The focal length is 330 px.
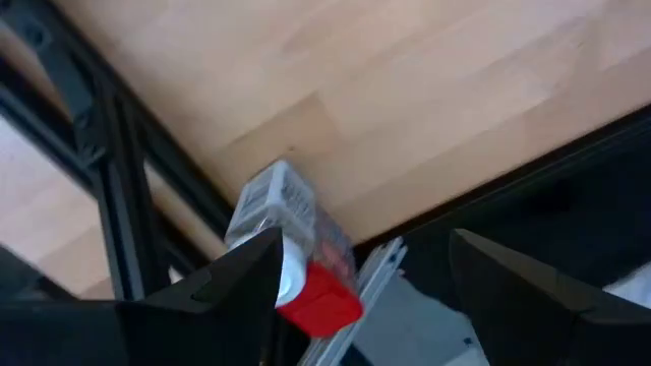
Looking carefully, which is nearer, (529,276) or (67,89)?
(529,276)

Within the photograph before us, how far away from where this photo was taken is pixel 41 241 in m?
0.28

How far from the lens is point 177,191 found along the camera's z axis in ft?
0.79

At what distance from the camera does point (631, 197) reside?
0.29 metres

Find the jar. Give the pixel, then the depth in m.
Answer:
[277, 207], 0.190 m

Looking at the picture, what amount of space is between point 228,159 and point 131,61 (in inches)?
3.51

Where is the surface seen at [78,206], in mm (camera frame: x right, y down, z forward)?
(-204, 17, 266)

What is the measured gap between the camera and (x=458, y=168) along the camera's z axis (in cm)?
27.2

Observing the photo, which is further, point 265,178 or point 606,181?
point 606,181

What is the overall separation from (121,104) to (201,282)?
188 millimetres

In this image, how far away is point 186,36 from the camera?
0.21 meters

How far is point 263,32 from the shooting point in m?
0.21

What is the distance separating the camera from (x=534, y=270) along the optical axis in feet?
0.24

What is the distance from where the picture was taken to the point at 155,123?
0.744 feet

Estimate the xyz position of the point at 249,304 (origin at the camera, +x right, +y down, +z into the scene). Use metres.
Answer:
(-0.018, 0.028, 0.077)

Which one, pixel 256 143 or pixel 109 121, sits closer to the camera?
pixel 109 121

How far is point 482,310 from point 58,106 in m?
0.27

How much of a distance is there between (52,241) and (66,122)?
0.422 ft
